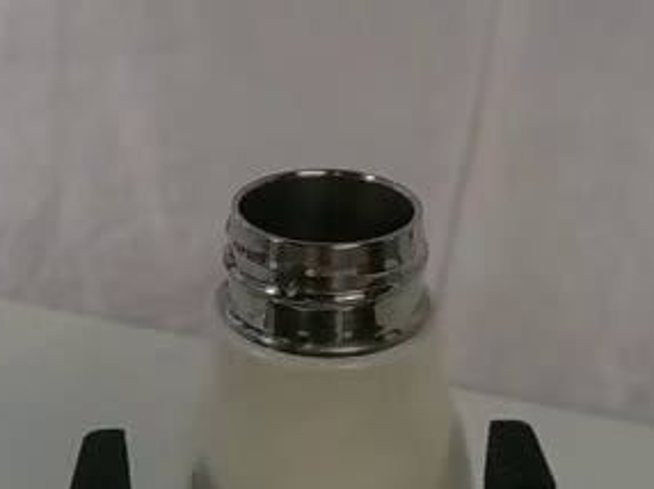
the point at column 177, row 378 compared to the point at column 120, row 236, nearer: the point at column 177, row 378
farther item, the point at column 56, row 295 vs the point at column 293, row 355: the point at column 56, row 295
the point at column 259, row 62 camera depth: 53.9 centimeters
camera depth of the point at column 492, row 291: 55.7 centimeters
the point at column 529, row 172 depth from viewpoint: 51.9 centimeters
